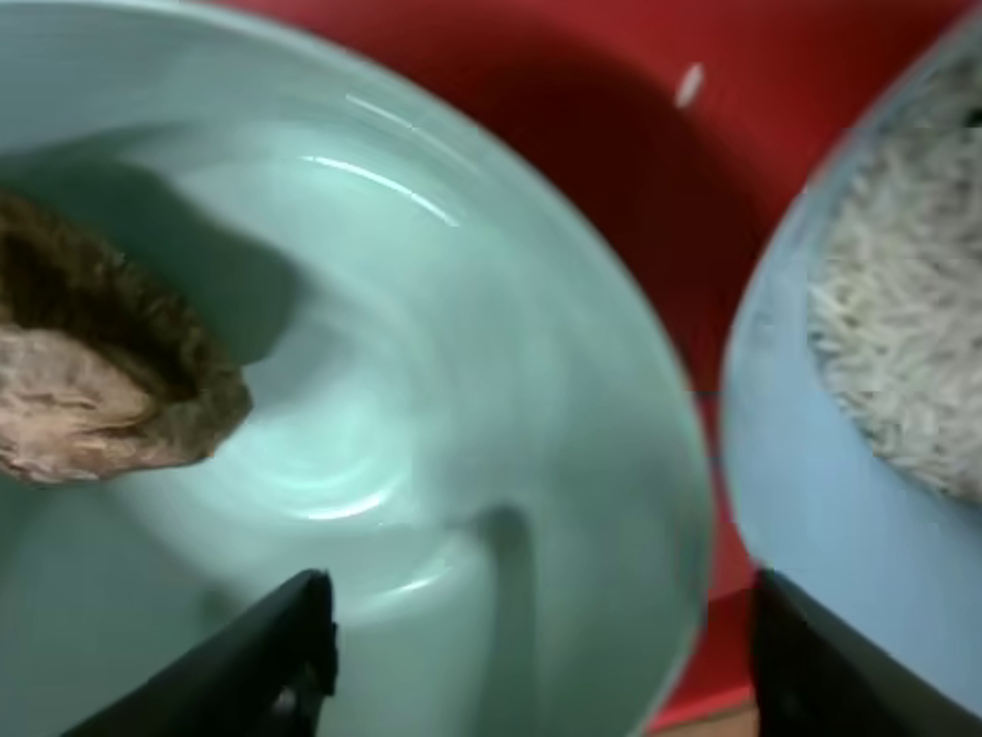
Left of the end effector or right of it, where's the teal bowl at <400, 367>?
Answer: Easy: left.
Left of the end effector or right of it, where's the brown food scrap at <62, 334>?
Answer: Easy: left.
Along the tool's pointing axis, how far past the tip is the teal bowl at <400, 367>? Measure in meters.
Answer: About 0.035 m, forward only.
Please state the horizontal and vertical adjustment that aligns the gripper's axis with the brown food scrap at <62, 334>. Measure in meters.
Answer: It's 0.059 m left and 0.040 m up.
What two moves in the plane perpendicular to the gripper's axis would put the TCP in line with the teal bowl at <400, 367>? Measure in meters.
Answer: You'd move 0.025 m left and 0.021 m up.
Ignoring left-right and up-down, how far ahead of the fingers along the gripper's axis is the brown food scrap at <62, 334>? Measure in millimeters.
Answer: The brown food scrap at <62, 334>: 5 mm.
